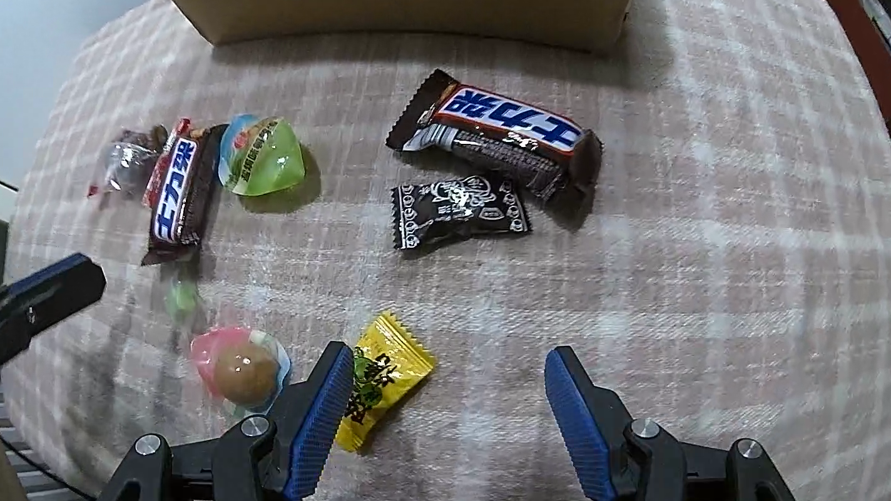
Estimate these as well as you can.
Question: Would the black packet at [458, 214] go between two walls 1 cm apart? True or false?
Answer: false

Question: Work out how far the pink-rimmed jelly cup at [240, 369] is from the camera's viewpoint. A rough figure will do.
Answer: 13 cm

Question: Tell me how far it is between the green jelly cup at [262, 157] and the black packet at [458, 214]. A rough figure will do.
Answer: 9 cm

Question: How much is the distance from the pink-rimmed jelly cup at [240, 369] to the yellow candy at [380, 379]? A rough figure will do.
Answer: 6 cm

